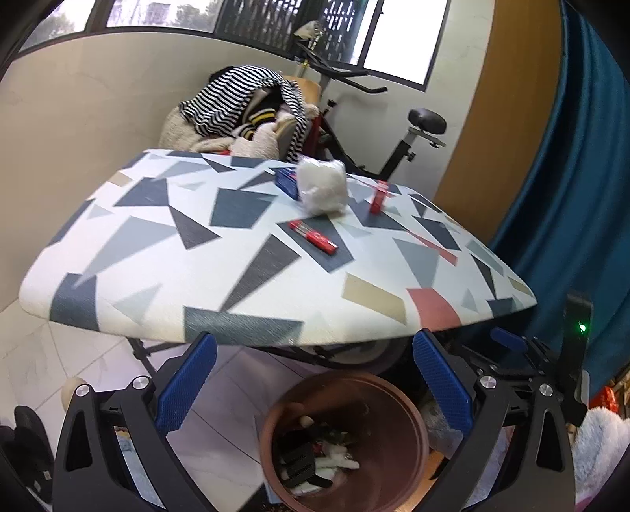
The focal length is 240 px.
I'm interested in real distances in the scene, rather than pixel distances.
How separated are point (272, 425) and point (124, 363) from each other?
0.58 meters

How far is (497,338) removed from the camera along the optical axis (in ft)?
0.78

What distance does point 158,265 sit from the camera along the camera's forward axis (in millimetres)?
241

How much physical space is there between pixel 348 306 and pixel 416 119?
1079 mm

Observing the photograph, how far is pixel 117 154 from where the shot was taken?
71.3 centimetres

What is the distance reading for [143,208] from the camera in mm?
318

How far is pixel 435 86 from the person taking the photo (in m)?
1.00

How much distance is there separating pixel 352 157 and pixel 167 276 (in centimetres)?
145.9

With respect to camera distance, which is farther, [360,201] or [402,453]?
[360,201]

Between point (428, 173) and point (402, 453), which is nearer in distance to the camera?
point (402, 453)

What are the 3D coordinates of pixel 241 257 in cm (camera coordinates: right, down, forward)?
(-8.8, -0.6, 29.0)

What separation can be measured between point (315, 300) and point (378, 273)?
116 mm

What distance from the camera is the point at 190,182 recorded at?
0.43m

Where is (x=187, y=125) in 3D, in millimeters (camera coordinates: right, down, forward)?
(-516, -559, 784)

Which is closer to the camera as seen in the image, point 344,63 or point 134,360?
point 134,360

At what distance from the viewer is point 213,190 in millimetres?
421

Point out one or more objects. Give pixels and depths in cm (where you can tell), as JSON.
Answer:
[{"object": "blue curtain", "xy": [571, 197]}, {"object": "brown trash bin", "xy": [398, 398], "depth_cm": 34.3}, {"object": "red box", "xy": [379, 197], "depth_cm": 48.3}, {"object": "red lighter", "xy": [313, 236], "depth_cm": 35.1}, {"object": "patterned table", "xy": [221, 276], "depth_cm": 25.6}, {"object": "blue box", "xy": [286, 183], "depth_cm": 47.2}]

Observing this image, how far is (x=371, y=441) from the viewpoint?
39.7cm
